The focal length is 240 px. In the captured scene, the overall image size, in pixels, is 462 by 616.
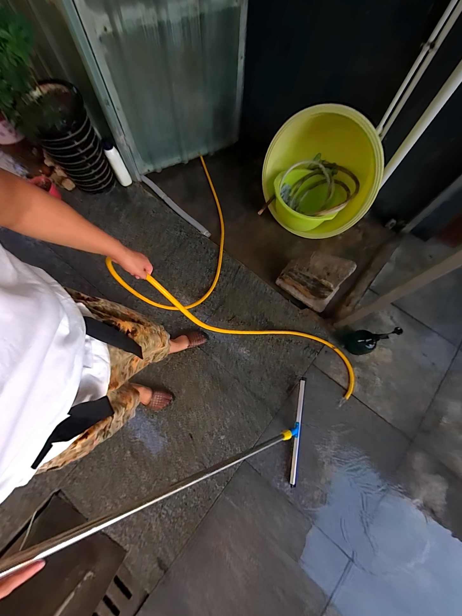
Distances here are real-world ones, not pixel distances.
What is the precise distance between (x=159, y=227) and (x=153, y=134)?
1.730ft

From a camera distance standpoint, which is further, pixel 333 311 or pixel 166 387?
pixel 333 311

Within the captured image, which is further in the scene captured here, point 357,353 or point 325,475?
point 357,353

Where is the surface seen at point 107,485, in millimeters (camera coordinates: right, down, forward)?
(-572, 822, 1088)

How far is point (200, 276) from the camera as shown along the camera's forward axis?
1.410 metres

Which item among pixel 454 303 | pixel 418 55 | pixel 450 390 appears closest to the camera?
pixel 418 55

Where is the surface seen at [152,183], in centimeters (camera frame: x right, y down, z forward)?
(-53.6, -84.8, 160.6)

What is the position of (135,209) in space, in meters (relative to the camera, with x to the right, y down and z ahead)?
(-0.628, -0.647, 1.545)

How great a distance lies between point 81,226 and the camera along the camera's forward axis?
45.4 centimetres

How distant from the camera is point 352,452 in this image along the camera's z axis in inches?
44.97

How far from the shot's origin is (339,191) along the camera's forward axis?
142.0cm

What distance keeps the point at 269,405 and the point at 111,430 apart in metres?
0.818

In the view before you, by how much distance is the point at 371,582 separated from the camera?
3.201 ft

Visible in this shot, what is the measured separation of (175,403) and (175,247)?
90.9 centimetres

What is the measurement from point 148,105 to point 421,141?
1.465m

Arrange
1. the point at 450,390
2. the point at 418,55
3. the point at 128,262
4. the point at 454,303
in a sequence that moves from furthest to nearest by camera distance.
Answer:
the point at 454,303, the point at 450,390, the point at 418,55, the point at 128,262

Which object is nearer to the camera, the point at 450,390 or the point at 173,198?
the point at 450,390

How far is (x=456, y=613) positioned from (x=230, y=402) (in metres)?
1.240

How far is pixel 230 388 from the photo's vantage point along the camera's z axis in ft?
4.036

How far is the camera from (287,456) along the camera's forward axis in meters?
1.128

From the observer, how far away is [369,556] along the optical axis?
39.30 inches

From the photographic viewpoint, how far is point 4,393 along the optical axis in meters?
0.233

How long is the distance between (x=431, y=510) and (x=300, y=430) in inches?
25.92
